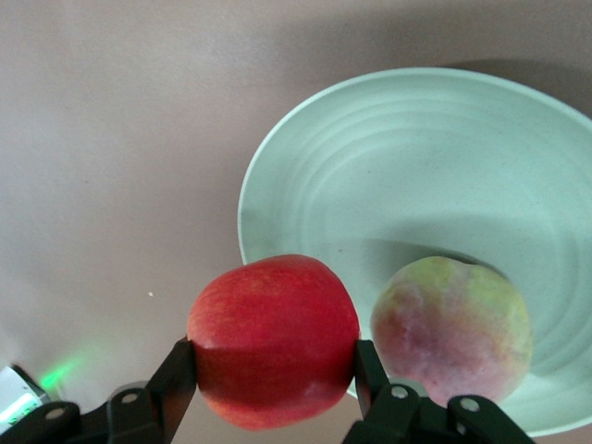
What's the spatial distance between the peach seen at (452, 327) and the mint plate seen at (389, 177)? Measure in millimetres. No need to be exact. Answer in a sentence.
Measured point to point, the peach seen at (452, 327) and the mint plate seen at (389, 177) are 85 millimetres apart.
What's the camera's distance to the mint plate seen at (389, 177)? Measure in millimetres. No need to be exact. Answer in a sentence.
The mint plate seen at (389, 177) appears at a camera distance of 200 millimetres.
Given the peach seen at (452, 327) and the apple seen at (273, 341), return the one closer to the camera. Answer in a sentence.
Depth-wise, of the peach seen at (452, 327) and the apple seen at (273, 341), the nearer is the apple.
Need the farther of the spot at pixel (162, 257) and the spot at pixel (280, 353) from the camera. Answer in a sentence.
Comparing how far the spot at pixel (162, 257) and the spot at pixel (280, 353) are from the camera, the farther is the spot at pixel (162, 257).
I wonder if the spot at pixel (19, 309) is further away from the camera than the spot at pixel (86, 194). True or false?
true
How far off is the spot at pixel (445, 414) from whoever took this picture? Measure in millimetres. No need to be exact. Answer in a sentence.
Relative to the camera, the spot at pixel (445, 414) sits at a depth of 106 millimetres.
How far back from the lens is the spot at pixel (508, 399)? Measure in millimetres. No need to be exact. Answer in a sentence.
In camera coordinates, the spot at pixel (508, 399) has a depth of 208 millimetres.
